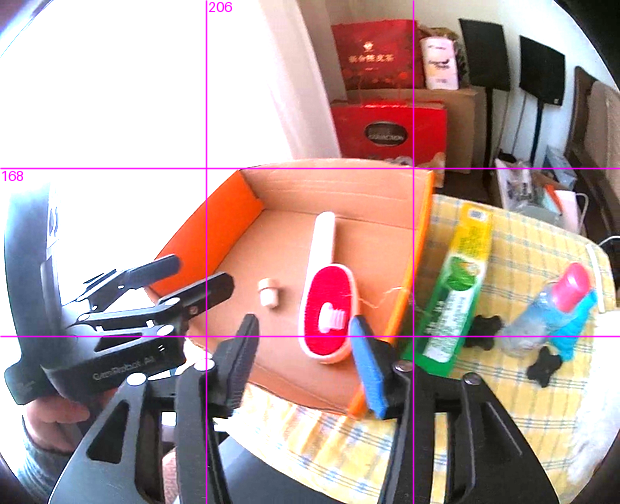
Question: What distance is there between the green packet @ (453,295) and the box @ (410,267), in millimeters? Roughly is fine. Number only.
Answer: 60

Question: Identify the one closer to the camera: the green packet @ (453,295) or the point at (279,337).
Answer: green packet @ (453,295)

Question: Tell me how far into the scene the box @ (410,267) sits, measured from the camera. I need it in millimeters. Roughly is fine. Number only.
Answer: 155

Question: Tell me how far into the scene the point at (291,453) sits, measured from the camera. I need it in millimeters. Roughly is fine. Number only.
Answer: 169

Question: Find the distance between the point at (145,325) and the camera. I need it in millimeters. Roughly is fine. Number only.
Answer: 99

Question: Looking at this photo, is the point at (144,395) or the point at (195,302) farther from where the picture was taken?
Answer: point at (195,302)

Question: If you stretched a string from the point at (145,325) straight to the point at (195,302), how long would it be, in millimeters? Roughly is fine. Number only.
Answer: 32

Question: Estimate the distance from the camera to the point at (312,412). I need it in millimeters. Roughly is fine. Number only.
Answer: 194

